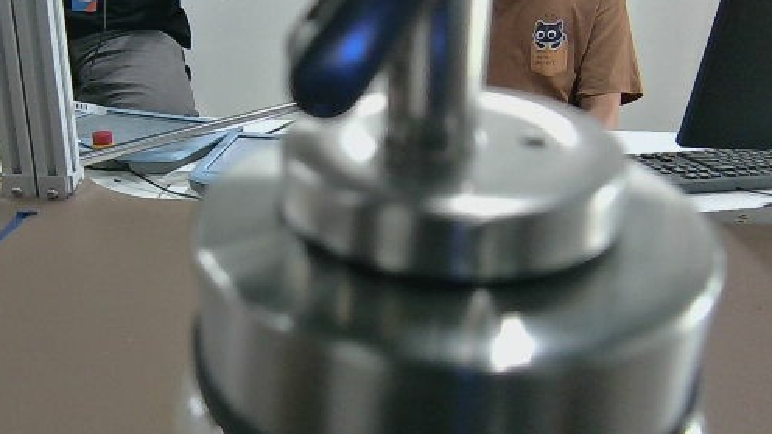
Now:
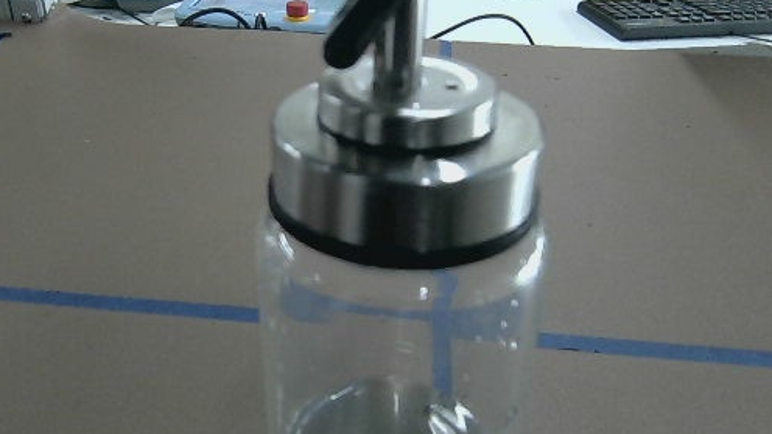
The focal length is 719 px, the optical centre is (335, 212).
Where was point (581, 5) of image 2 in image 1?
hidden
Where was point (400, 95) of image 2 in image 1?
moved
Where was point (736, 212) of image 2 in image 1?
out of view
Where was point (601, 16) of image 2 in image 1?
hidden
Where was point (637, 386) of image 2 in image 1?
out of view
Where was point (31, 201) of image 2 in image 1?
[77, 421]
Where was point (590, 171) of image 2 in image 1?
hidden
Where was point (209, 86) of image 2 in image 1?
hidden
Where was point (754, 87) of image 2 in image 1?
out of view
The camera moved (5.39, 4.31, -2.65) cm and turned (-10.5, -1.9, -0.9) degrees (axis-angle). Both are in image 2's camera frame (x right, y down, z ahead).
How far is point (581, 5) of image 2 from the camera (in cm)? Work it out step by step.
Same point in image 1: hidden, so can't triangulate
Estimated depth ≈ 107.7 cm
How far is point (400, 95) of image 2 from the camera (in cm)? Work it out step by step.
Same point in image 1: it moved, so can't triangulate
Estimated depth ≈ 13.0 cm
